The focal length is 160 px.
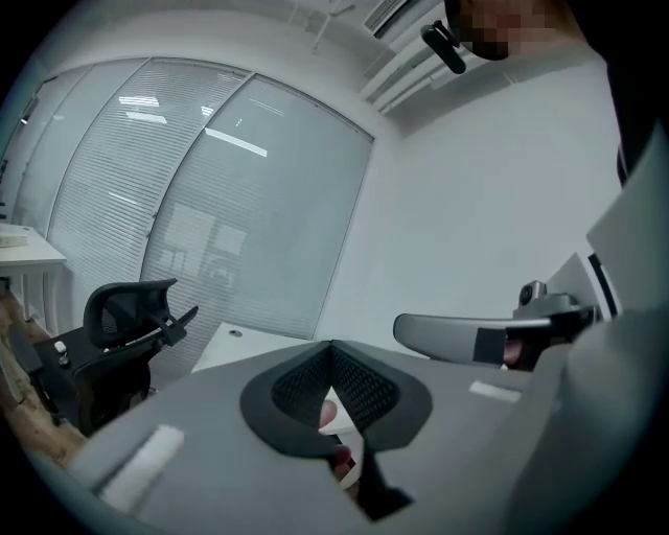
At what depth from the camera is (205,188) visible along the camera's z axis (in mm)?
622

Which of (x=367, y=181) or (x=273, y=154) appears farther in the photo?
(x=367, y=181)

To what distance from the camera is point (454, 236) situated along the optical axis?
0.645 m

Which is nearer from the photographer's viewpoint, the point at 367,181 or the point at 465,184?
the point at 465,184

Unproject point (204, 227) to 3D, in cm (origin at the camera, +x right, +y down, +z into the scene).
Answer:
(-63.2, -18.9, 64.3)

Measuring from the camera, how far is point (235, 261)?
0.729 metres

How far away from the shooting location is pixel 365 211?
41.09 inches

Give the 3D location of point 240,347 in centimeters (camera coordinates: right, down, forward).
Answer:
(-39.7, 35.8, 58.5)

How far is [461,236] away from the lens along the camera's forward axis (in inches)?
24.09

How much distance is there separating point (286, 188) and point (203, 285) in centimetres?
68.1

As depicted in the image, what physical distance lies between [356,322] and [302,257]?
22.74 inches

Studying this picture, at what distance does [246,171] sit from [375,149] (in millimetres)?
970

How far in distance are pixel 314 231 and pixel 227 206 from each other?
489 millimetres

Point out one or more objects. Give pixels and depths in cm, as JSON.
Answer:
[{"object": "table", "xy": [235, 344], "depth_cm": 58.8}]

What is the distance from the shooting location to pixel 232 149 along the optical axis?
0.654 meters

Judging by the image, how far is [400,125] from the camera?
1.186m

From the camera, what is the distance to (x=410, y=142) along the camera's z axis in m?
1.113

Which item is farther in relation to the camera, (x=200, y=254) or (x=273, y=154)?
(x=273, y=154)
